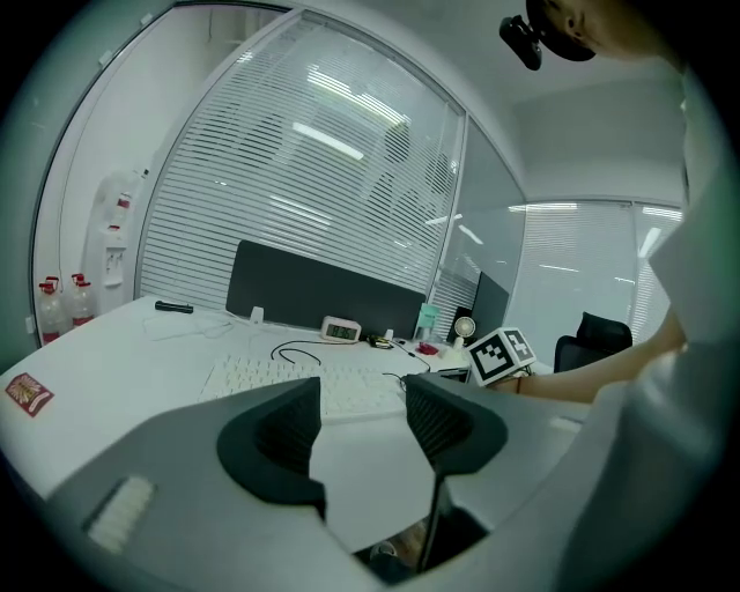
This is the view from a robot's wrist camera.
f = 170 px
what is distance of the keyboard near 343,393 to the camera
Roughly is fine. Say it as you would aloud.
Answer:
thirty centimetres
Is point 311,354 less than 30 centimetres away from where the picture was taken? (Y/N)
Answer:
N
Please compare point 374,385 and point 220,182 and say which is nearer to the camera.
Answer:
point 374,385
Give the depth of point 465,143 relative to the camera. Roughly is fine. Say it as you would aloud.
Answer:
eighty-five centimetres
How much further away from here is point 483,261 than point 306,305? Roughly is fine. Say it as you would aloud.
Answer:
fifty-five centimetres
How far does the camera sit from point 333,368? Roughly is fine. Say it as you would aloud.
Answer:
thirty-six centimetres
